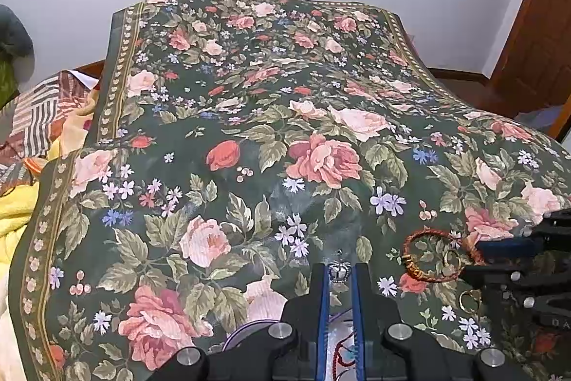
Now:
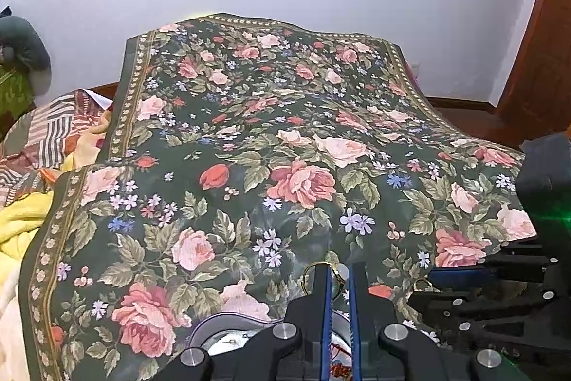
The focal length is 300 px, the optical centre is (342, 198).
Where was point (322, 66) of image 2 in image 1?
[322, 35]
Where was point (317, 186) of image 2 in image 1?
[341, 163]
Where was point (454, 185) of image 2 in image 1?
[478, 160]
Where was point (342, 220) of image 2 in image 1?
[373, 201]
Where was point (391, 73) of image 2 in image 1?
[391, 42]
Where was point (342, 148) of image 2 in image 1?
[361, 120]
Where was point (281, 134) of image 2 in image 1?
[293, 105]
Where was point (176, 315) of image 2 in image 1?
[195, 323]
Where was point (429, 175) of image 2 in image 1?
[454, 149]
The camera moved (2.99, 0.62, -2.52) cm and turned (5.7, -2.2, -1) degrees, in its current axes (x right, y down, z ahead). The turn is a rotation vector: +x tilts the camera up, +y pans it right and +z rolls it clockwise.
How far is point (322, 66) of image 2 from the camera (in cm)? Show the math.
In image 1: (322, 35)
Lens distortion: too large to triangulate
Depth by eye ≈ 65.8 cm
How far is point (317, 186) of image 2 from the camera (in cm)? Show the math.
In image 1: (341, 163)
Lens distortion: small
Corrected for the turn = (341, 163) rotated by (-5.7, 2.2, 1) degrees = (353, 193)
Disparity in x = 353 - 317 = 36 px
Pixels from centre = 353 - 342 = 11 px
Depth = (focal length × move right - pixels from centre × move ahead) / disparity = (300 × 2.99 - 11 × (-2.52)) / 36 = (897 - (-27.72)) / 36 = 924.72 / 36 = 25.7 cm
